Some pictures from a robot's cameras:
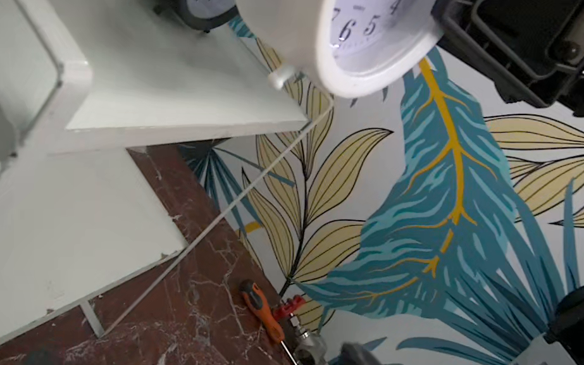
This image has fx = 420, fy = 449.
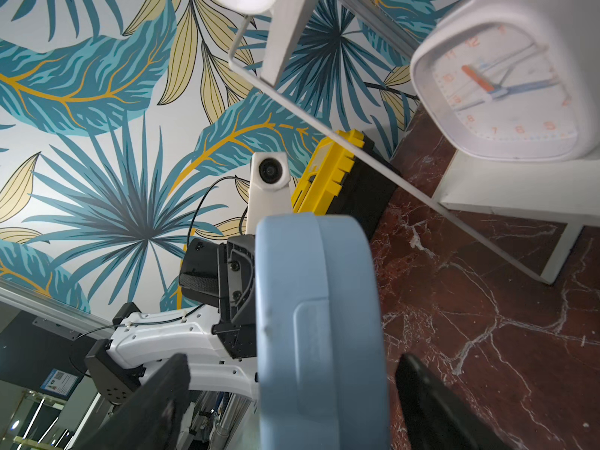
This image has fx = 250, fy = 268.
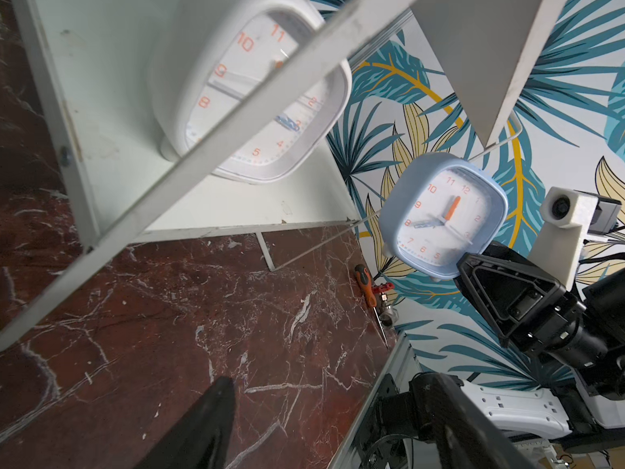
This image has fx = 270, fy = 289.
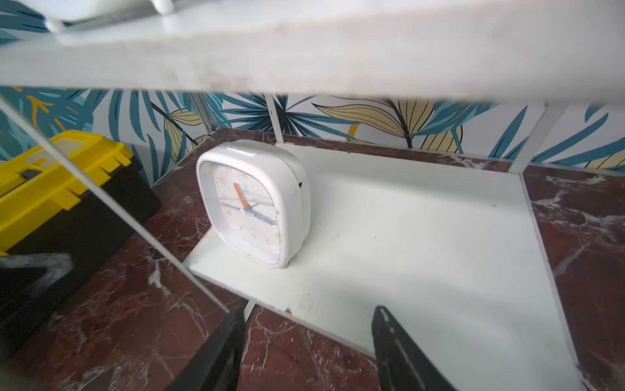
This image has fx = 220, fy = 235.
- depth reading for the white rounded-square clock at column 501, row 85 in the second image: 14 centimeters
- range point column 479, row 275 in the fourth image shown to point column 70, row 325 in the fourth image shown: 58 centimeters
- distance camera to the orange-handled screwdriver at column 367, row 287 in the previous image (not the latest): 65 centimeters
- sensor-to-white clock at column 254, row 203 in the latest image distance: 17 centimeters
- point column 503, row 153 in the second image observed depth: 18 centimeters
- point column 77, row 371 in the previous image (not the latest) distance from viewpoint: 21 centimeters
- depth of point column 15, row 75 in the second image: 52 centimeters
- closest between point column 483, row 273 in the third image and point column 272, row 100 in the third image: point column 272, row 100 in the third image
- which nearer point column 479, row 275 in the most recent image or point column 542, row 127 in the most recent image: point column 479, row 275 in the most recent image
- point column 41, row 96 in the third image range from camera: 12 centimeters
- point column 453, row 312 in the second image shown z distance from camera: 34 centimeters
